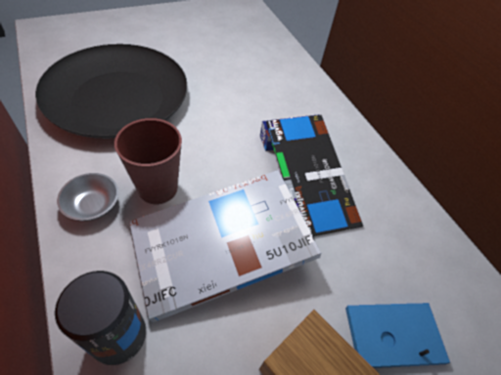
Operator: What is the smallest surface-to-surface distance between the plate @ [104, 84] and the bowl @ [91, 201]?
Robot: Roughly 7.0 cm.
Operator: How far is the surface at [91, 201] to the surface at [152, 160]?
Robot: Roughly 10.8 cm.
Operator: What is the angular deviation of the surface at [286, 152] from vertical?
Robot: Roughly 78 degrees.
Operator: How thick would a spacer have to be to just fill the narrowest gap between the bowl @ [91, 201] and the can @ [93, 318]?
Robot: Roughly 12.6 cm.
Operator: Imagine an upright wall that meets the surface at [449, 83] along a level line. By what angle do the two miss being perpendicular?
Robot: Roughly 90 degrees.
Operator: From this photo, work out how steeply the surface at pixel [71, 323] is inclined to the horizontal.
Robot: Roughly 0 degrees.
